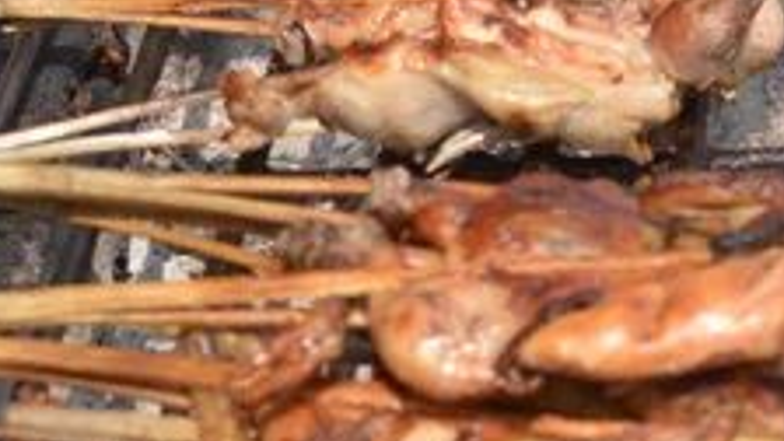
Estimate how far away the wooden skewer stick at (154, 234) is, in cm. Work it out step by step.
Endpoints: (64, 206), (272, 269)
Real size ≈ 35.3 cm
Size in the image = sqrt((272 - 64)^2 + (269 - 206)^2) = 217 px
Focal length ≈ 1980 px
Distance from the camera = focal length * real size / size in the image = 1980 * 35.3 / 217 = 322.1 cm
